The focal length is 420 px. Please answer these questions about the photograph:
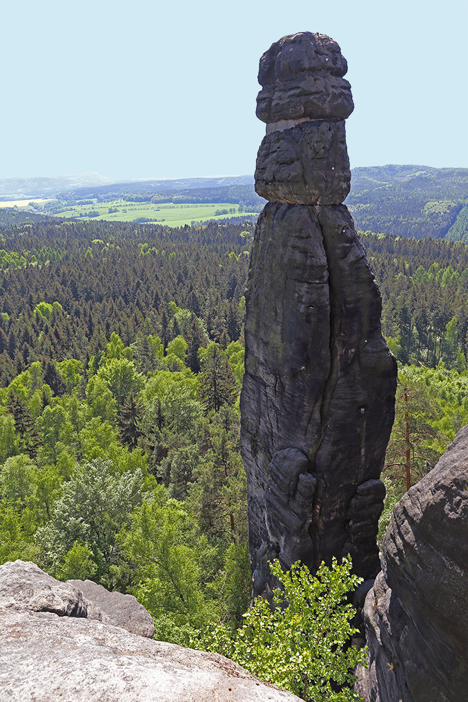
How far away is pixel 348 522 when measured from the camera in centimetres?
1908

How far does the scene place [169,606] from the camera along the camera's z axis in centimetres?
2398

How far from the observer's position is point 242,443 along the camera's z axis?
2327cm

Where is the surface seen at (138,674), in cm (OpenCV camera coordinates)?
(-166, 559, 724)

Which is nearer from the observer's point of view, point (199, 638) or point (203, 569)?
point (199, 638)

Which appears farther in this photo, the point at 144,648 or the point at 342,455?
the point at 342,455

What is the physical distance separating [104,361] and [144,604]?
178 ft

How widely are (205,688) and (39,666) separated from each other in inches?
114

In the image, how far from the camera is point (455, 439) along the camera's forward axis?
452 inches

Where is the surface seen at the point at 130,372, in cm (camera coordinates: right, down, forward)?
(-1608, 338, 6494)

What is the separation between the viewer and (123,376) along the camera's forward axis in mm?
64750

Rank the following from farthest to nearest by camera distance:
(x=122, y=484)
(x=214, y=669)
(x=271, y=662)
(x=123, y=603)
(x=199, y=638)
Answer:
(x=122, y=484) > (x=199, y=638) > (x=123, y=603) > (x=271, y=662) > (x=214, y=669)

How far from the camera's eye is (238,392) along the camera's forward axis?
196 ft

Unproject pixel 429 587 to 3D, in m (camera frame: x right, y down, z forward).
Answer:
(4.60, 5.57, 9.87)

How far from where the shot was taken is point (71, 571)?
88.0 feet

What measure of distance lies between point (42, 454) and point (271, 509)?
3894 cm

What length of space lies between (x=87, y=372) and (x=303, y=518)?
6866cm

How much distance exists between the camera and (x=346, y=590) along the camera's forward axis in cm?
1314

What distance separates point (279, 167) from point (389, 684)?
18499 millimetres

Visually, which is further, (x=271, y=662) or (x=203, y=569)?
(x=203, y=569)

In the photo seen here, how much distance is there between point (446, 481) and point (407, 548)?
234cm

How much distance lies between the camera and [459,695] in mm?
9219

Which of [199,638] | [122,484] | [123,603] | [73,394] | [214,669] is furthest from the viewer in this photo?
[73,394]
